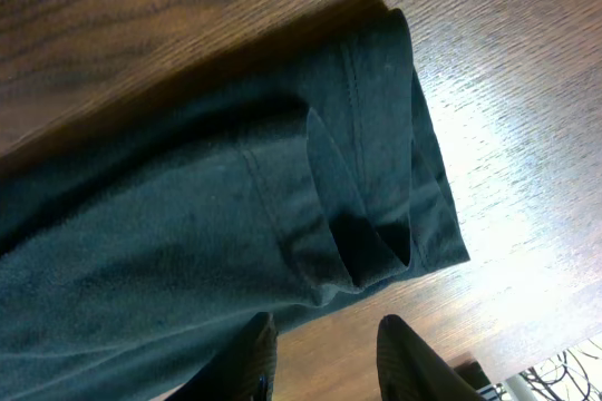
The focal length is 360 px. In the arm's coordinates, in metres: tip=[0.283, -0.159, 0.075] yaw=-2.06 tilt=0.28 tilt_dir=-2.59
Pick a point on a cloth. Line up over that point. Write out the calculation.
Cloth: at (265, 205)
Going straight down, the gripper lands at: (285, 191)
Gap right in the image ≈ -0.009 m
Gap up in the image ≈ -0.006 m
Image right, in the arm's axes = (cos(yaw), sin(yaw)) = (cos(-2.06), sin(-2.06)) = (-0.470, -0.883)
Image up, in the arm's axes = (-sin(yaw), cos(yaw)) = (0.883, -0.470)
Move = gap right × image right + gap up × image up = -0.009 × (-0.470, -0.883) + (-0.006) × (0.883, -0.470) = (-0.001, 0.011) m
Goal = tip + move = (0.283, -0.159) + (-0.001, 0.011) = (0.282, -0.148) m
Length of the move = √((-0.001)² + 0.011²) = 0.011 m
Lined up already (within 0.02 m)? 0.011 < 0.02, so yes
